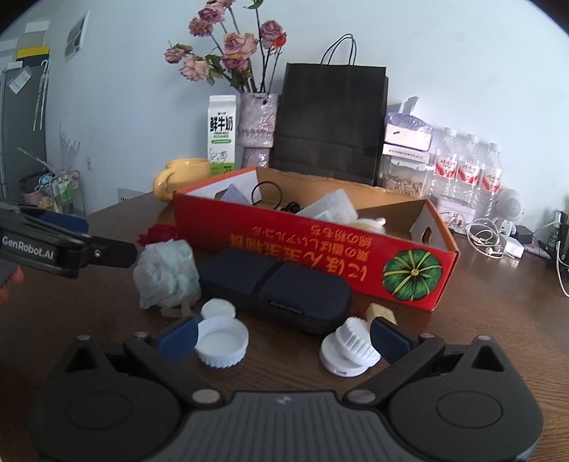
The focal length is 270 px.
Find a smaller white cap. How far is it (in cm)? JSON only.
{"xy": [218, 307], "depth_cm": 21.2}
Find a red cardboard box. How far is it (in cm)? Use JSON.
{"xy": [405, 265], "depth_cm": 23.4}
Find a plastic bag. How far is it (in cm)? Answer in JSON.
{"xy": [166, 278], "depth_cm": 20.3}
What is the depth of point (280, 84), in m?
0.632
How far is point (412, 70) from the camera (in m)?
0.482
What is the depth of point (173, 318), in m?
0.211
